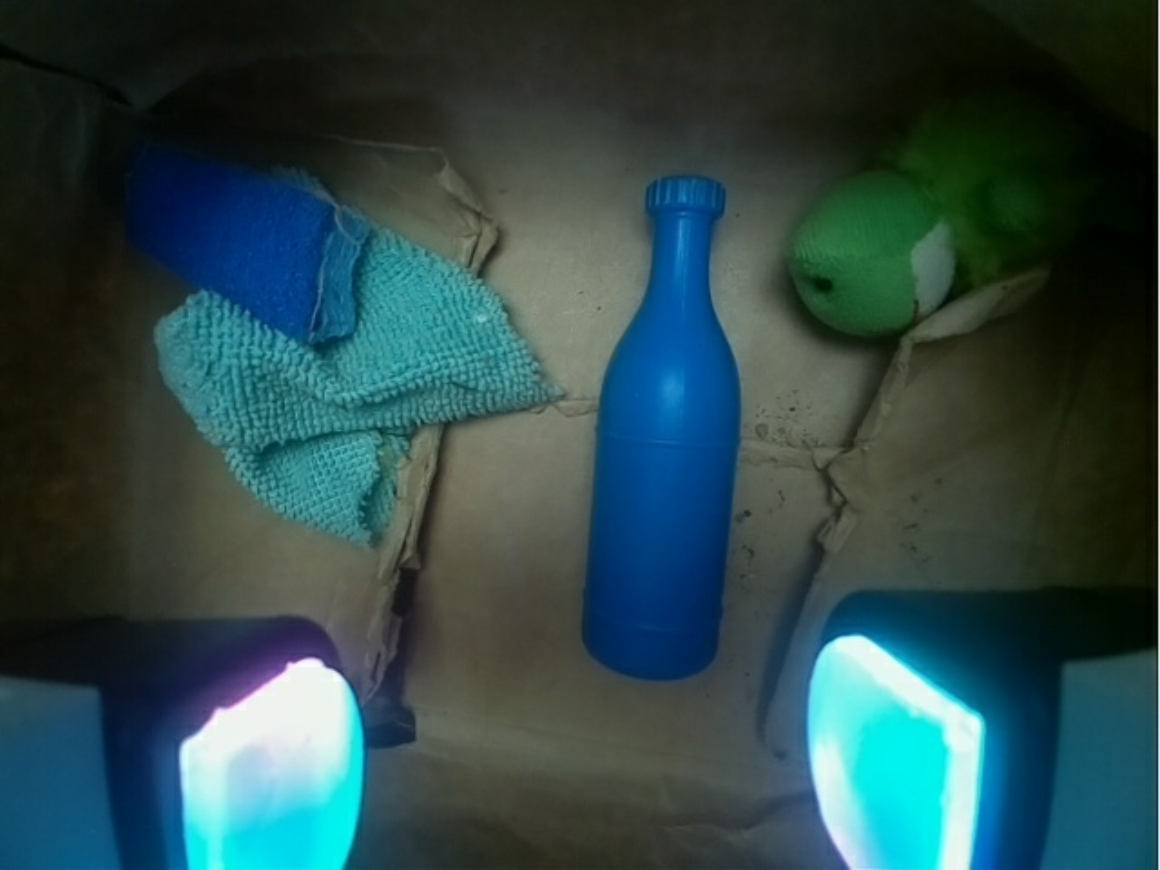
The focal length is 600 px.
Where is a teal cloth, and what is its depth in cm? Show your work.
Location: (312, 425)
Opposite edges: (229, 461), (465, 272)
Apparent size = sqrt((465 - 229)^2 + (461 - 272)^2) = 302 px
Real size ≈ 7.1 cm
Depth = focal length * real size / apparent size = 600 * 7.1 / 302 = 14.1 cm
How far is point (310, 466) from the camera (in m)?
0.15
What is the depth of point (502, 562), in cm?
15.7
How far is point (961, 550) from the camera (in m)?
0.14
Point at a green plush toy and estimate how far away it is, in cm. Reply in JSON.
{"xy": [985, 191], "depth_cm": 11.2}
